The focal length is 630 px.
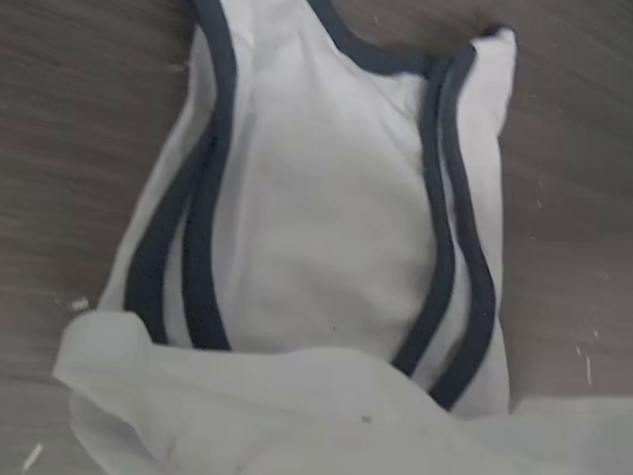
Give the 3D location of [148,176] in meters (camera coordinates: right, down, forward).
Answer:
(-0.074, -0.027, 0.310)

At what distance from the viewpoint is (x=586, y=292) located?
0.425 metres

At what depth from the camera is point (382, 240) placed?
359 mm

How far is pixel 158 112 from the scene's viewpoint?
315 mm

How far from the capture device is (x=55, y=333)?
288mm

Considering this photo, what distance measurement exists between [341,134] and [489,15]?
0.149 m

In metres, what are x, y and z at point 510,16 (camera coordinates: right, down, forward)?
(0.138, -0.146, 0.421)

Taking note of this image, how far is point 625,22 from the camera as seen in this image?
47.8 centimetres

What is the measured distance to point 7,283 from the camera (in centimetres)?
28.3

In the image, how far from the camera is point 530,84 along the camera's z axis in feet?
1.388

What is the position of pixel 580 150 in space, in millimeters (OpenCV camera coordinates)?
(198, -60, 439)

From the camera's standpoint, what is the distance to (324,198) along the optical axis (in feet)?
1.132

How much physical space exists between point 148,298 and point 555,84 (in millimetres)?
311

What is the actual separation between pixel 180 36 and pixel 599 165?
12.09 inches

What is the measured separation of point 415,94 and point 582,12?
18.6 cm

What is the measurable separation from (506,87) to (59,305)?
0.915ft

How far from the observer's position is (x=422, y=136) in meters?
0.372

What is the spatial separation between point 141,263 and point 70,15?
109 mm
